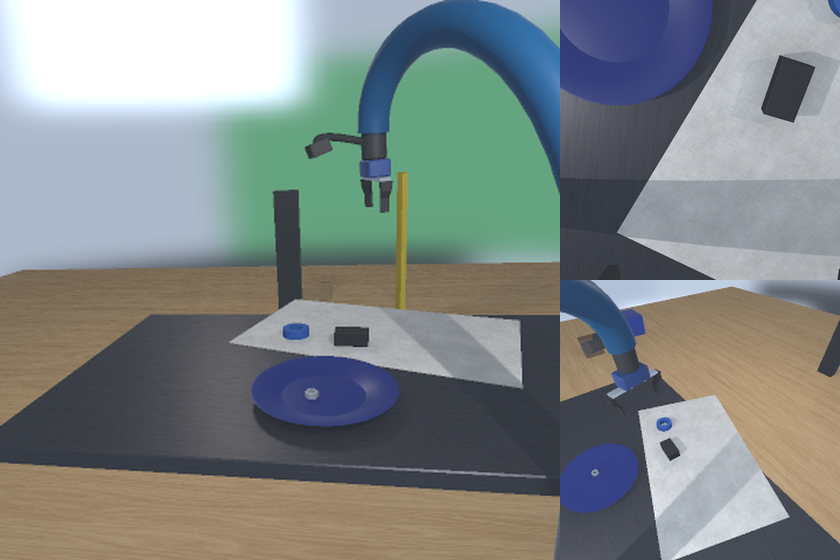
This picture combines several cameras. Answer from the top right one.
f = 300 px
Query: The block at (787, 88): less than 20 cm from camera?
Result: no
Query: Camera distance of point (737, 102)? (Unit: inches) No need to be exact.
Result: Looks like 16 in.
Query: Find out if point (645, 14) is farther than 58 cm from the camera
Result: no
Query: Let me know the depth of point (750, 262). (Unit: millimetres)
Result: 490 mm from the camera.
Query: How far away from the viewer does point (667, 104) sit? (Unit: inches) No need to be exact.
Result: 16 in.
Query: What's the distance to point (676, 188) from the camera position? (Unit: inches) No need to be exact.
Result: I'd estimate 18 in.
